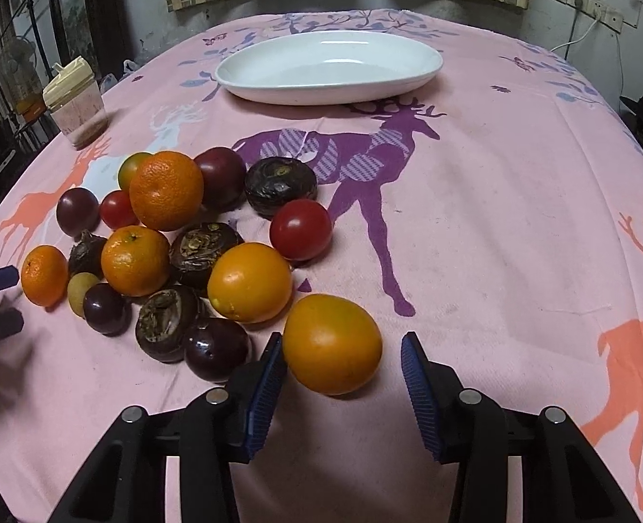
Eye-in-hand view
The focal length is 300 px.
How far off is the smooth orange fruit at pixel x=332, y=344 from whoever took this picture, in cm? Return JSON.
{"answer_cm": 9.9}
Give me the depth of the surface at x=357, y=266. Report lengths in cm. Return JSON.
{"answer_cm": 15.2}
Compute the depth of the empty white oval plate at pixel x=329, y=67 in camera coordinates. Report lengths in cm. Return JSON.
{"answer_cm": 31.2}
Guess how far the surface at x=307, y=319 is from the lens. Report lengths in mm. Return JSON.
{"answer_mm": 107}
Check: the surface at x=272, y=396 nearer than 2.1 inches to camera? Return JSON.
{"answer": false}
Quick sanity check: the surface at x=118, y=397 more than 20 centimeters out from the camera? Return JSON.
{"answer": false}
